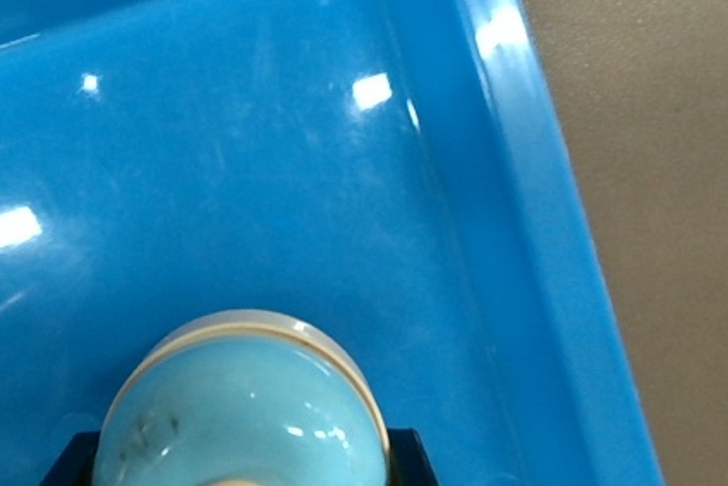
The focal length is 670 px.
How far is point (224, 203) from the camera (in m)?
0.178
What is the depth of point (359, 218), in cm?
17.7
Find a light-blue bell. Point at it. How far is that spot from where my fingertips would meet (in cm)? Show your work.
Where the fingertips would meet: at (245, 457), depth ≈ 16.4 cm
Light-blue bell: at (249, 409), depth ≈ 11.8 cm
Ahead = object depth − fingertip depth = 11.8 − 16.4 = -4.6 cm
Right of the fingertips ≈ 0.4 cm
Down from the fingertips ≈ -2.5 cm
Straight-line distance = √(ahead² + right² + down²) = √((-4.6)² + 0.4² + (-2.5)²) = 5.3 cm
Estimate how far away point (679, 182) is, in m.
0.179
